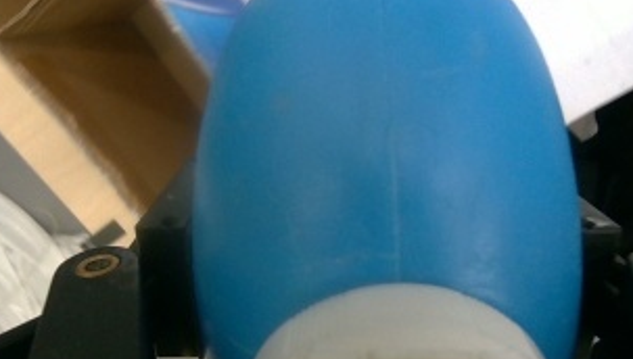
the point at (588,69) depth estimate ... 0.37 meters
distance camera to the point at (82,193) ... 0.49 meters
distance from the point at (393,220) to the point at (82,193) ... 0.51 meters
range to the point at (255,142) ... 0.07 meters
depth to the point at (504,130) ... 0.07 meters
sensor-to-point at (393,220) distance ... 0.06 meters
